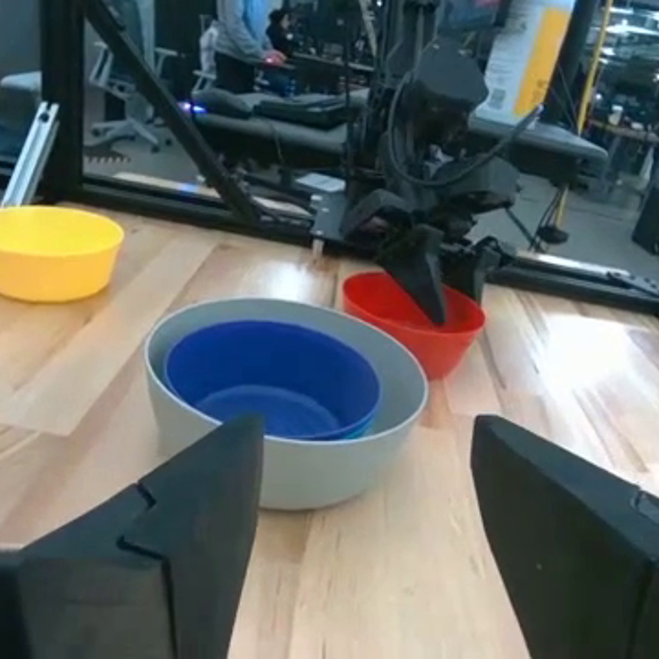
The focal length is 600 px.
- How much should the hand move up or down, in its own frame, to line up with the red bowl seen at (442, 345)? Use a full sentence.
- The up/down move of the end effector in its own frame that lines it up with the red bowl seen at (442, 345) is 107 mm down.
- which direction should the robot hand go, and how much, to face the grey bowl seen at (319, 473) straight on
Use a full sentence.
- To point right at the grey bowl seen at (319, 473), I need to shift 13 mm to the left and 109 mm down.
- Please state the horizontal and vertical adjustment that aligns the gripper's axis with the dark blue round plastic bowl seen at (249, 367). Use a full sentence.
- Aligning the claw with the dark blue round plastic bowl seen at (249, 367) in the gripper's frame takes 59 mm to the left and 97 mm down.
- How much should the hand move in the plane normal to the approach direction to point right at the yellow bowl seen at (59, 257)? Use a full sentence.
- In the gripper's own frame, pointing the fingers straight at the yellow bowl seen at (59, 257) calls for a shift of 210 mm to the left and 46 mm down.
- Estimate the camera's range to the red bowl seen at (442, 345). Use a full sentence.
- Looking through the camera, the red bowl seen at (442, 345) is about 442 mm away.
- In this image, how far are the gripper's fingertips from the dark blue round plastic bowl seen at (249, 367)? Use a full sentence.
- From the fingertips, the distance to the dark blue round plastic bowl seen at (249, 367) comes to 276 mm.
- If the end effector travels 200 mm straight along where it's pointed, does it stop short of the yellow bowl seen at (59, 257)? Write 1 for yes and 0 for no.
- 1
